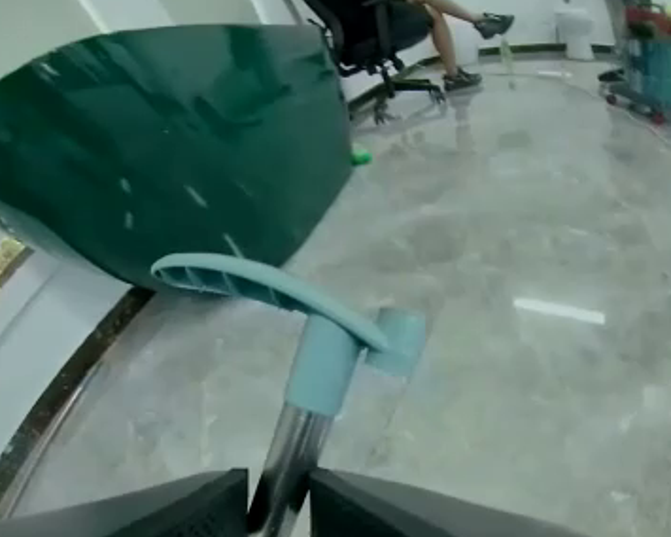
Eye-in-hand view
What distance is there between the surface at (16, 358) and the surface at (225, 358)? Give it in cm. 81.1 cm
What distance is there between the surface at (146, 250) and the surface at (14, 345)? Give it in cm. 71.2 cm
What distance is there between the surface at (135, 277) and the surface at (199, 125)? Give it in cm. 37.0 cm
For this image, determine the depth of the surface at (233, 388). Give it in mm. 518 mm
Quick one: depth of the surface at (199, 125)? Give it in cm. 48.6 cm
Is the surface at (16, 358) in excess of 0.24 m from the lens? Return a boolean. true
